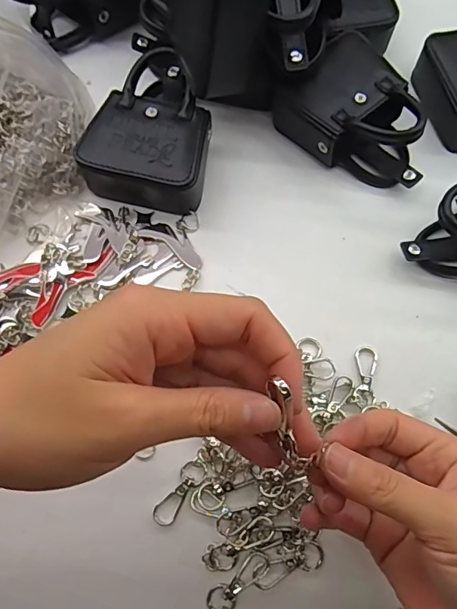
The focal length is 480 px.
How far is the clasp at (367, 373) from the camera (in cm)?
29.0
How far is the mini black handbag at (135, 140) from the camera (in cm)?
31.7
